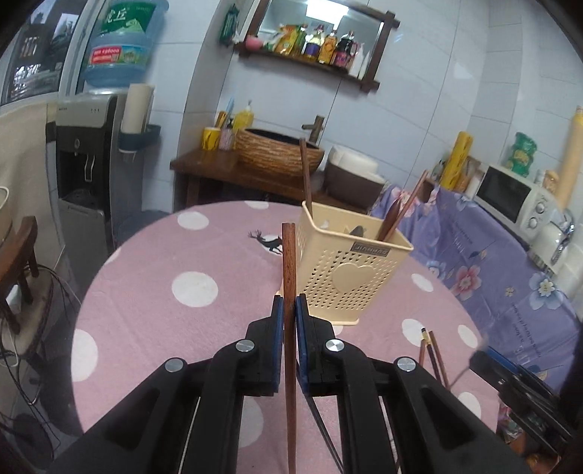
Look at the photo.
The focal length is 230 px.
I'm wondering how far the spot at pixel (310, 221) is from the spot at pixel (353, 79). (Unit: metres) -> Around 1.081 metres, point to point.
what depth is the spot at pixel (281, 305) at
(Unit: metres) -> Roughly 0.112 metres from the viewpoint.
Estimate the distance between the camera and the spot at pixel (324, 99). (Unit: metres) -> Estimated at 1.051 metres.
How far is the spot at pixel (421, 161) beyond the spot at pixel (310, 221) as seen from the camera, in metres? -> By about 0.964 metres.
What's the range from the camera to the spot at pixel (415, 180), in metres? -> The camera is 1.269 metres from the spot at pixel (415, 180).
